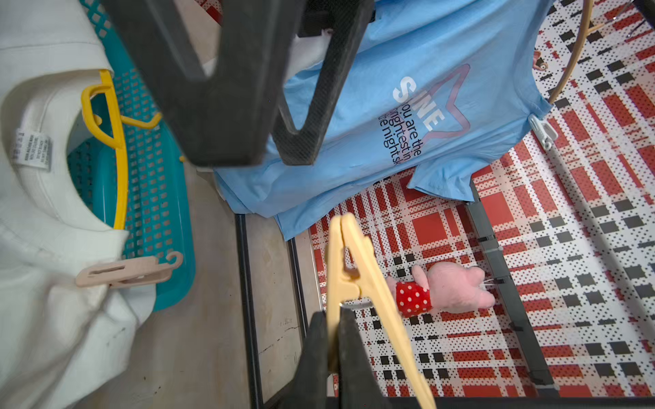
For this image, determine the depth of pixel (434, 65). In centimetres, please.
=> 31.8 centimetres
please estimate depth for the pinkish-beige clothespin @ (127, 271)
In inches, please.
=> 6.9 inches
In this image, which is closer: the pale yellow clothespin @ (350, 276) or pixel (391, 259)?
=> The pale yellow clothespin @ (350, 276)
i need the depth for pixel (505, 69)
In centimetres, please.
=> 35.3 centimetres
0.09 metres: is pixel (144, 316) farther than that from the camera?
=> Yes
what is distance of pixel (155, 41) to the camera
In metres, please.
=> 0.049 metres
